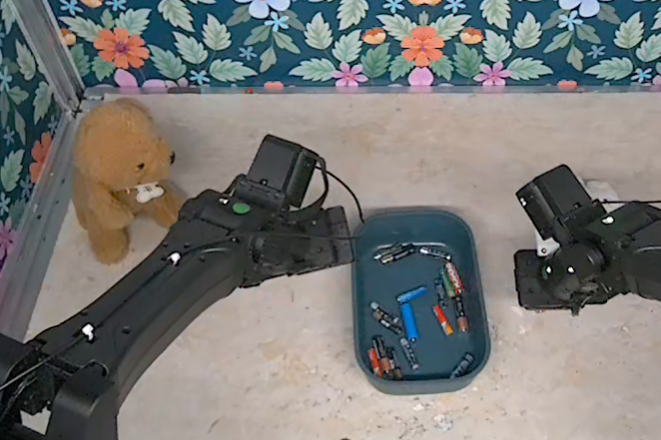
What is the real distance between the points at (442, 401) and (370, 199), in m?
0.326
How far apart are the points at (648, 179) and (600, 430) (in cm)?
40.7
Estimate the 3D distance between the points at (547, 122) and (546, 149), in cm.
5.4
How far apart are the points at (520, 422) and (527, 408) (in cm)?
2.0
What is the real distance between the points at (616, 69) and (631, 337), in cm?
48.5
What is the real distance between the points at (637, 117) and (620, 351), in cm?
42.9
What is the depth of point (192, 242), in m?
0.590
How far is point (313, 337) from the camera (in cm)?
95.1
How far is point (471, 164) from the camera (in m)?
1.137
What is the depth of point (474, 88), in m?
1.260
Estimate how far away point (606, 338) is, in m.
0.954
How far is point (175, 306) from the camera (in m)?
0.672
